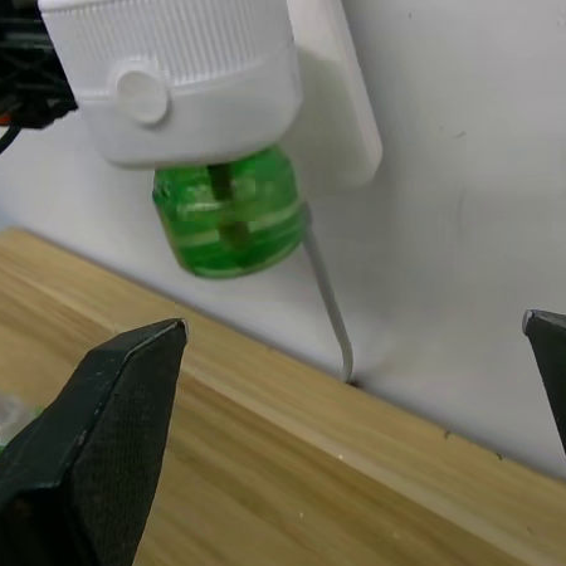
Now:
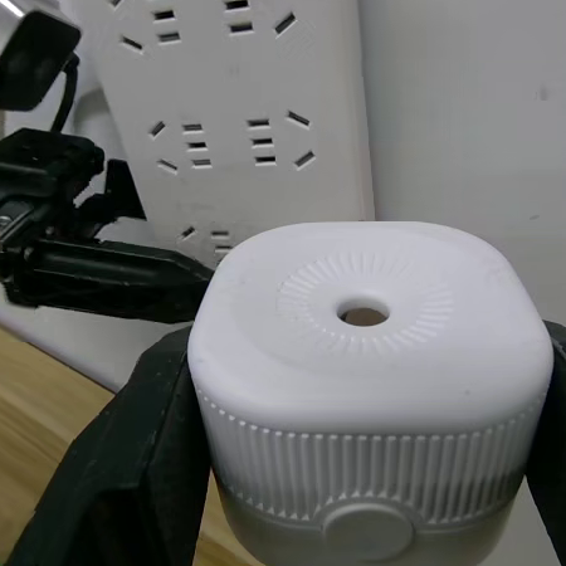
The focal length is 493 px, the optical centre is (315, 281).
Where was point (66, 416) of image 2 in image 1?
[111, 313]
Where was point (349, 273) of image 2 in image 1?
out of view
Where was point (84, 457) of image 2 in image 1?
on the gripper
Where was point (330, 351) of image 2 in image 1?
out of view
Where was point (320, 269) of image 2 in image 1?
out of view
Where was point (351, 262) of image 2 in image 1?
out of view
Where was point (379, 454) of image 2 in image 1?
moved
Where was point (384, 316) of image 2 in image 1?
out of view
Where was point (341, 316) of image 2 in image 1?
out of view
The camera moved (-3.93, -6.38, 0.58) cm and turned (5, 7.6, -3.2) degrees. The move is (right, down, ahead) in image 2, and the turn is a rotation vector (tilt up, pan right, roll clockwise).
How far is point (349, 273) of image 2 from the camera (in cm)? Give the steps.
Match in image 1: out of view, so can't triangulate
Depth ≈ 9.1 cm
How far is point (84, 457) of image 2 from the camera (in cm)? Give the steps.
Match in image 1: it moves with the camera, so can't triangulate
Depth ≈ 6.0 cm
